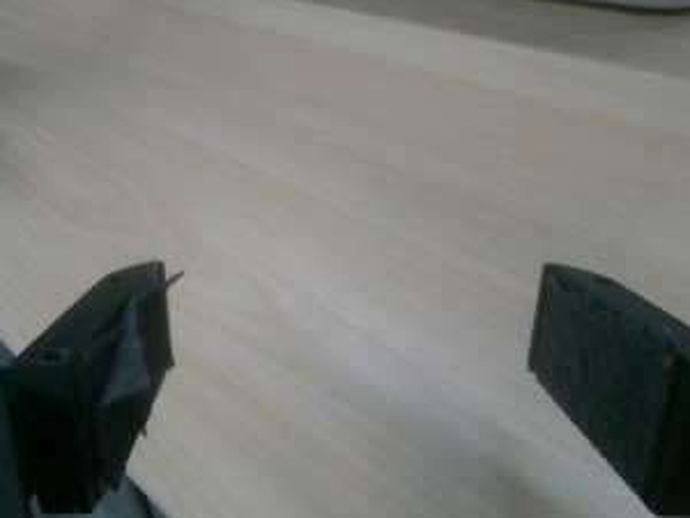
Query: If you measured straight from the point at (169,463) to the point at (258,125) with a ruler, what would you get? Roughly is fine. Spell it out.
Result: fourteen centimetres
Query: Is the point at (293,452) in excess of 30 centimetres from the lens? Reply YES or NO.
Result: NO
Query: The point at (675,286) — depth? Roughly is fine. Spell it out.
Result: fifteen centimetres
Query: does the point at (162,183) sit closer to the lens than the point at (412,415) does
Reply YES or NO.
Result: NO
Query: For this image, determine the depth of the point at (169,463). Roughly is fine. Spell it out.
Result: fifteen centimetres
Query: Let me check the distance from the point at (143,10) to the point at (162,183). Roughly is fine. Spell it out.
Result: fifteen centimetres
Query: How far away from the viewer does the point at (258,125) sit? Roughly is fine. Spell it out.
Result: twenty-two centimetres
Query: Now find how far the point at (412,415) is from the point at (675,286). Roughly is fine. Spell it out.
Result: eight centimetres
